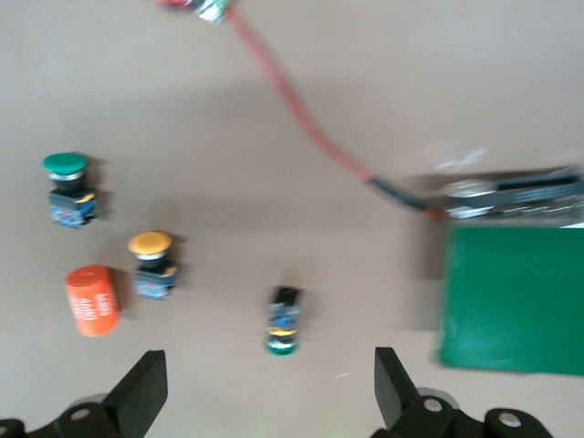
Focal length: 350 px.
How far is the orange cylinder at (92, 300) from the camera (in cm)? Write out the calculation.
Actual size ≈ 9.2 cm
Endpoints: (84, 266), (101, 335)
Size in pixels = √((101 - 84)² + (335 - 266)²) = 71 px
Distance = focal length × actual size / size in pixels = 350 × 9.2 / 71 = 45.4 cm
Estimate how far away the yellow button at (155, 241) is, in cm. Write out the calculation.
Actual size ≈ 4.5 cm
Endpoints: (129, 247), (171, 239)
Size in pixels = √((171 - 129)² + (247 - 239)²) = 43 px
Distance = focal length × actual size / size in pixels = 350 × 4.5 / 43 = 36.6 cm
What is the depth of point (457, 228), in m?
0.27
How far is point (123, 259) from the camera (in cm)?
44.1
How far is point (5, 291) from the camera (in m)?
0.51
